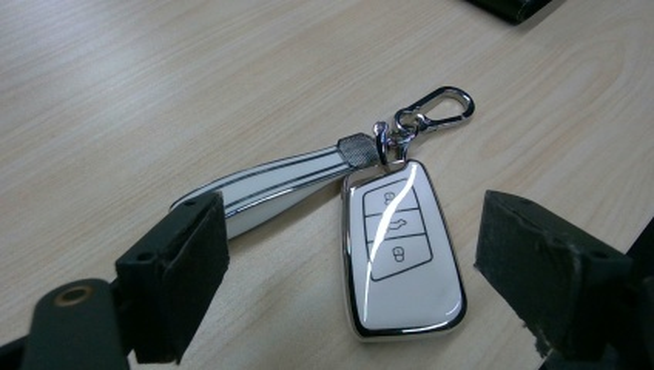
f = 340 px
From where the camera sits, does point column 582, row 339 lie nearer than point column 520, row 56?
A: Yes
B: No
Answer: A
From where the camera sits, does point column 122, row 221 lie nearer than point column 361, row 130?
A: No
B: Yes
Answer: B
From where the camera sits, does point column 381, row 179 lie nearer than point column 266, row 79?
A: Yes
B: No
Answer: A
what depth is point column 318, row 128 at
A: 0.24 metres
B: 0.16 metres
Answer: B
